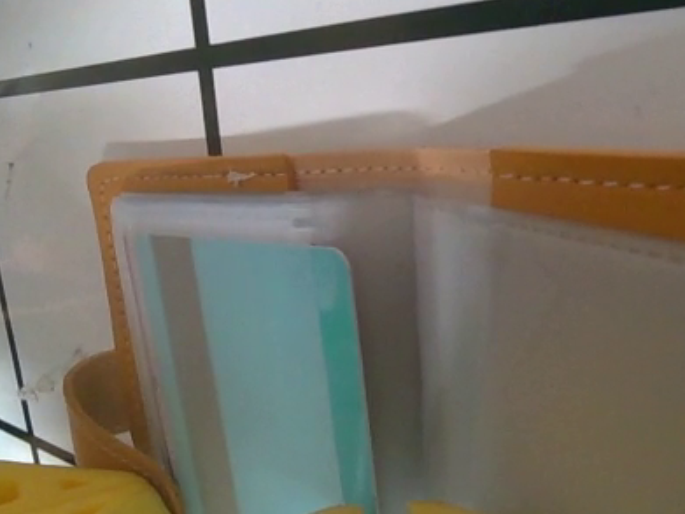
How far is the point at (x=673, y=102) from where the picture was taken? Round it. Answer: The point at (x=673, y=102) sits about 8 cm away.
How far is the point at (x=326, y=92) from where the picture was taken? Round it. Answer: The point at (x=326, y=92) sits about 11 cm away.
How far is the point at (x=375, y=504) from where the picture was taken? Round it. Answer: The point at (x=375, y=504) sits about 10 cm away.
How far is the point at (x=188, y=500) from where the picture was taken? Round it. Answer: The point at (x=188, y=500) sits about 13 cm away.
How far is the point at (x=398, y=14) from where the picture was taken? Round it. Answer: The point at (x=398, y=14) sits about 10 cm away.
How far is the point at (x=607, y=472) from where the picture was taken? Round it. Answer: The point at (x=607, y=472) sits about 8 cm away.
